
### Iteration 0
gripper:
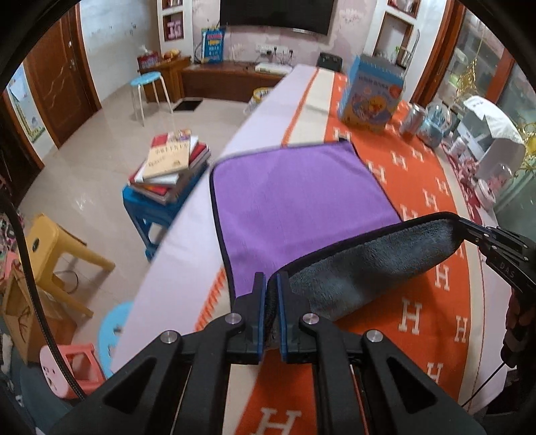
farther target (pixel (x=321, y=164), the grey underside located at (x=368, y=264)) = pixel (x=321, y=164)
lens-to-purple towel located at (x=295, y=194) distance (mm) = 300
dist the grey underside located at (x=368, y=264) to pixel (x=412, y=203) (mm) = 280

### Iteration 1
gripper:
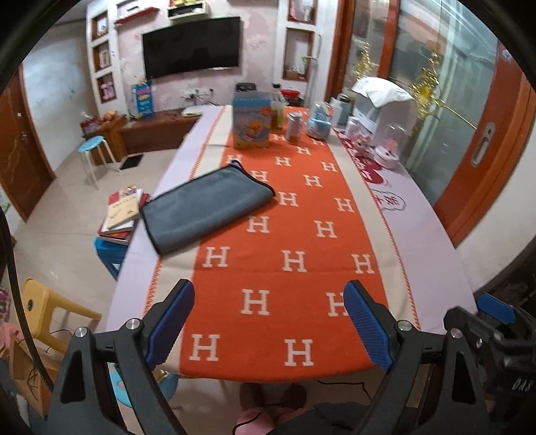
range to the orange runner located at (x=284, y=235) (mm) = 434

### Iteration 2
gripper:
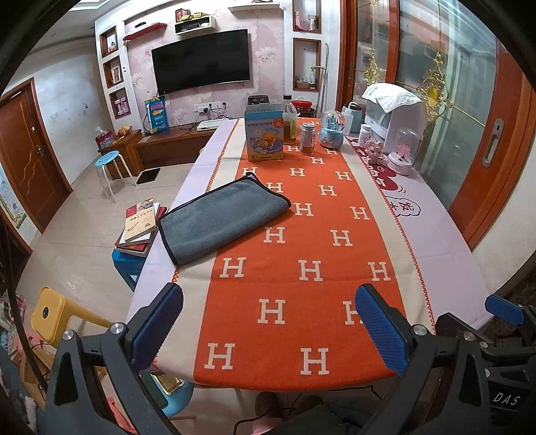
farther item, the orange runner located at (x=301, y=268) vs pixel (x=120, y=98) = pixel (x=120, y=98)
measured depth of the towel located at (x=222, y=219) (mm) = 471
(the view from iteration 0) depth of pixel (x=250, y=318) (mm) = 78
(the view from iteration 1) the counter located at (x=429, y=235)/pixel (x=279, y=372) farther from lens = counter located at (x=429, y=235)
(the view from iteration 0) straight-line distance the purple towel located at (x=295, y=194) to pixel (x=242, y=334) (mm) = 252
